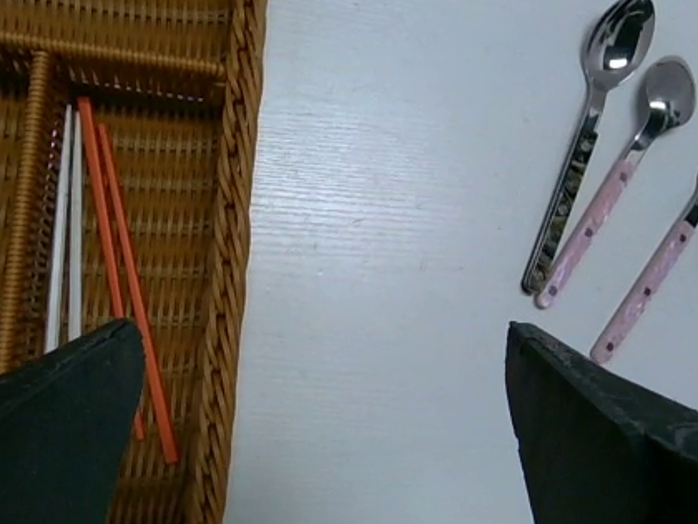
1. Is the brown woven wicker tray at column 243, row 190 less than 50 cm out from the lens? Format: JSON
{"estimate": true}
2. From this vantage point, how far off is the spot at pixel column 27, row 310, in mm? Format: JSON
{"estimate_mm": 314}
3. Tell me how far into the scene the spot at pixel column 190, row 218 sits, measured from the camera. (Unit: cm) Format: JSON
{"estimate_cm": 36.7}
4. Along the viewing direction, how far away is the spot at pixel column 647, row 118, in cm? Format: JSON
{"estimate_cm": 44.1}
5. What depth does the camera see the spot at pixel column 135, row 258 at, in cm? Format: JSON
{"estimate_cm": 35.8}
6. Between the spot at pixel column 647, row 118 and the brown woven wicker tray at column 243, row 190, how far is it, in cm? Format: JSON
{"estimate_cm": 28.8}
